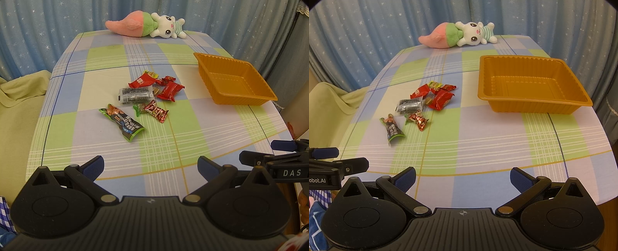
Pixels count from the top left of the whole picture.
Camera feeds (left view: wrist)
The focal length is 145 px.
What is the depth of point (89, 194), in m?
0.062
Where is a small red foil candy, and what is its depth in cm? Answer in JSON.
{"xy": [157, 111], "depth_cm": 33.1}
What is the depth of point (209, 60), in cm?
44.7
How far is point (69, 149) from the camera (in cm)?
27.3
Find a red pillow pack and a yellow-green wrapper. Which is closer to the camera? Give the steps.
Red pillow pack: at (170, 91), depth ≈ 35.7 cm
Yellow-green wrapper: at (151, 73), depth ≈ 42.2 cm
Depths: 35.7 < 42.2
Closer: red pillow pack
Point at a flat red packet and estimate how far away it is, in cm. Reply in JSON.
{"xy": [143, 81], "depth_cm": 37.4}
